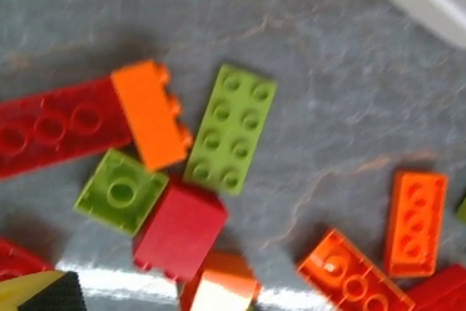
[request] Spin the picture a full turn in its own plane. Which side of the red brick located at 179,227 is the orange brick located at 361,287 on then, right or left?
A) left B) right
[reply] B
[request] Were the orange brick located at 361,287 and the red brick located at 179,227 swapped, would the camera then see the red brick located at 179,227 to the right or left of the orange brick located at 361,287?
A) right B) left
[reply] A
[request] If you crop this photo from the top edge downward, is the orange brick located at 361,287 the last of the two to be cut away, compared with the red brick located at 179,227?
A) yes B) no
[reply] A
[request] In pixel coordinates where y counts downward from the top row, which of the red brick located at 179,227 or the orange brick located at 361,287 has the larger y value?
A) the orange brick B) the red brick
[reply] A
